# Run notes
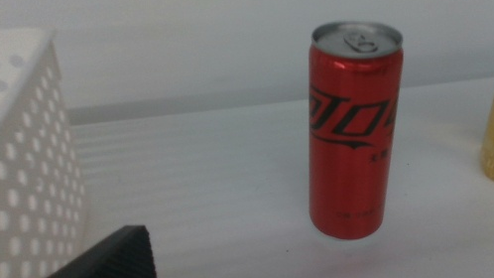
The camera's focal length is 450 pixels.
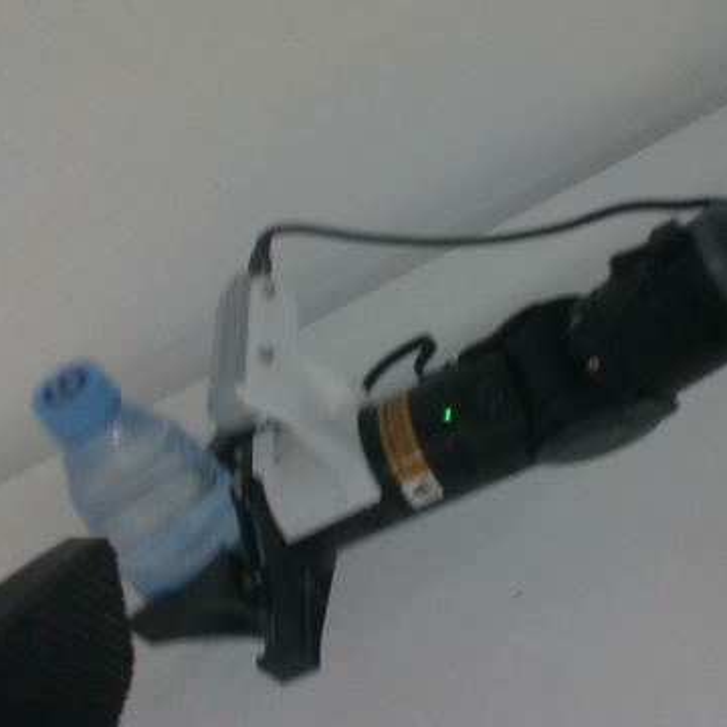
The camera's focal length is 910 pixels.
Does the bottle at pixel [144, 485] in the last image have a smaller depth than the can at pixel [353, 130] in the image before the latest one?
nope

